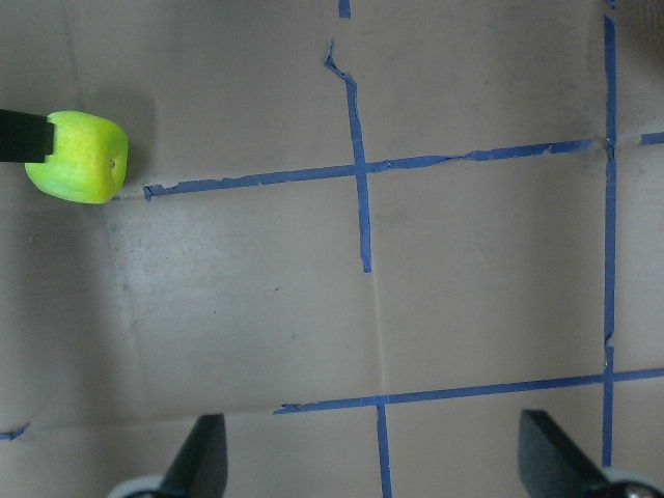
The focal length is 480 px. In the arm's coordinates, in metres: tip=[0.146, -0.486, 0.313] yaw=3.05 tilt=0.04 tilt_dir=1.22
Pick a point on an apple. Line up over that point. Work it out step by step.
Apple: at (84, 170)
Spot straight below the gripper: (350, 264)
Gap right in the image ≈ -0.216 m
Gap up in the image ≈ 0.094 m
Image right, in the arm's axes = (cos(yaw), sin(yaw)) = (cos(3.05), sin(3.05)) = (-0.996, 0.091)
Image up, in the arm's axes = (-sin(yaw), cos(yaw)) = (-0.091, -0.996)
Move = gap right × image right + gap up × image up = -0.216 × (-0.996, 0.091) + 0.094 × (-0.091, -0.996) = (0.207, -0.113) m
Target = tip + move = (0.146, -0.486) + (0.207, -0.113) = (0.353, -0.599) m
Length of the move = √(0.207² + (-0.113)²) = 0.236 m
Lined up already (within 0.02 m)? 0.236 ≥ 0.02, so no
